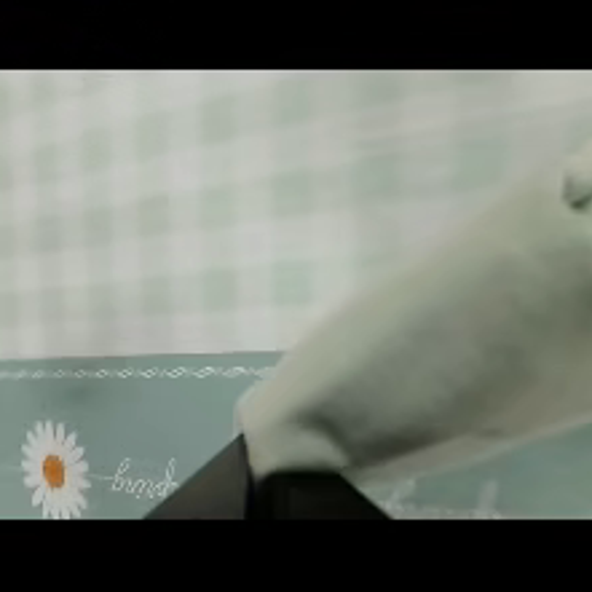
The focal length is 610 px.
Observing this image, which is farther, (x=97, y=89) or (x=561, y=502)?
(x=97, y=89)

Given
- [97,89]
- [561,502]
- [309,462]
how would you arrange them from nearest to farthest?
[309,462] < [561,502] < [97,89]

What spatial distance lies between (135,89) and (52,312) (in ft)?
0.863

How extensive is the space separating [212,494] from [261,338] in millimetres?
425

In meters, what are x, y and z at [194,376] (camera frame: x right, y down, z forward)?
(-0.101, 0.080, 0.600)

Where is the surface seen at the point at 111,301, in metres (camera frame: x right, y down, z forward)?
(-0.196, 0.005, 0.641)

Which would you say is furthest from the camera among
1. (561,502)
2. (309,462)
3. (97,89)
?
(97,89)

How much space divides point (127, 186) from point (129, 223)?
3.8cm

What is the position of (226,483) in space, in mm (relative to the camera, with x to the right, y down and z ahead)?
(-17, 46, 148)

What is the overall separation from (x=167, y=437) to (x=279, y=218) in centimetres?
25.3

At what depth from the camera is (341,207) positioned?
1.721 ft

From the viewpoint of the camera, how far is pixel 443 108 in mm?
485

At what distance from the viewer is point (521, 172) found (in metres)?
0.460

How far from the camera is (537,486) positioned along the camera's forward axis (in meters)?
0.464

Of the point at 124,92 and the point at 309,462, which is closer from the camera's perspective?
the point at 309,462

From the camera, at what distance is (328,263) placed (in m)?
0.534

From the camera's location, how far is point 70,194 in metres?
0.657

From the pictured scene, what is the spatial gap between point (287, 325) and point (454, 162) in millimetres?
194

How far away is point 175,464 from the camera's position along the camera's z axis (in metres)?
0.612

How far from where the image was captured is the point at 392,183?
0.504m

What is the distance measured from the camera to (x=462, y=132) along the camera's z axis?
479mm

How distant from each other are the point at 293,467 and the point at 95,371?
21.38 inches
